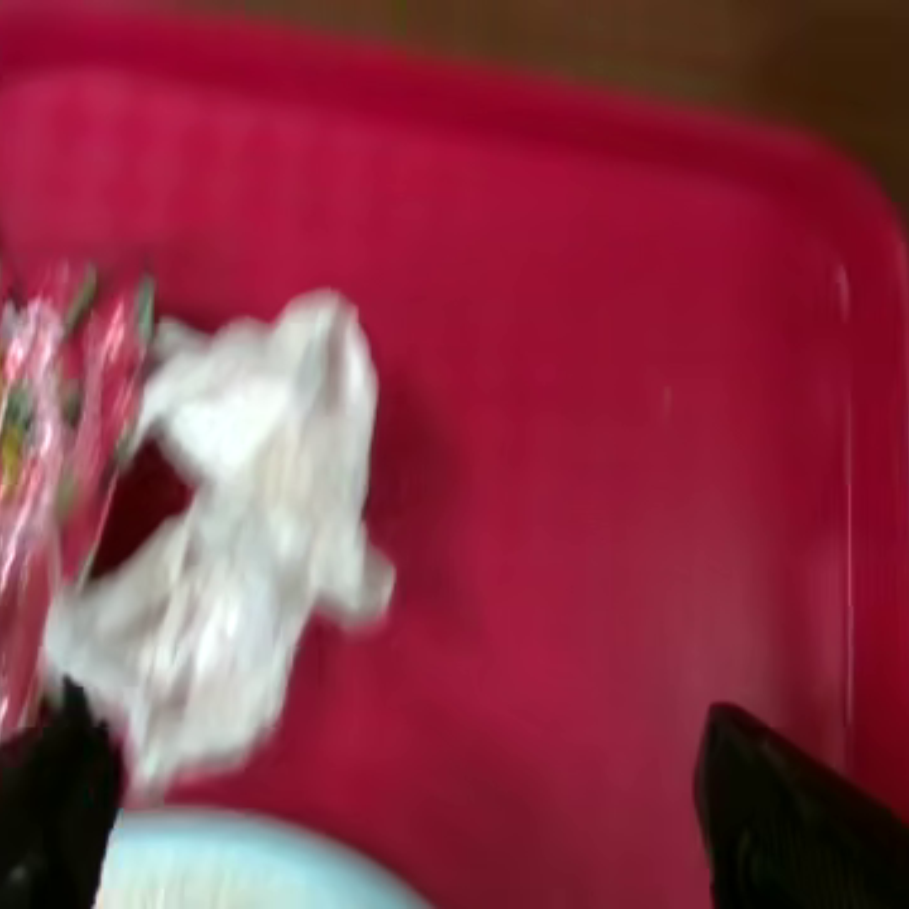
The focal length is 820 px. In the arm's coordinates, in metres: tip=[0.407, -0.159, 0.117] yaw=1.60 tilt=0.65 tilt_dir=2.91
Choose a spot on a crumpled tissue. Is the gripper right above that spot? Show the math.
Crumpled tissue: pixel (233, 556)
Going straight down, the gripper lands at: (316, 659)
Error right in the picture ≈ -0.022 m
Error up in the picture ≈ 0.026 m
Picture right, in the arm's axes = (cos(yaw), sin(yaw)) = (cos(1.60), sin(1.60)) = (-0.029, 1.000)
Picture up, in the arm's axes = (-sin(yaw), cos(yaw)) = (-1.000, -0.029)
Move = error right × picture right + error up × picture up = -0.022 × (-0.029, 1.000) + 0.026 × (-1.000, -0.029) = (-0.025, -0.023) m
New position = tip + move = (0.407, -0.159) + (-0.025, -0.023) = (0.382, -0.182) m
Distance to move = √((-0.025)² + (-0.023)²) = 0.034 m
Lined up (within 0.02 m)? 0.034 ≥ 0.02, so no
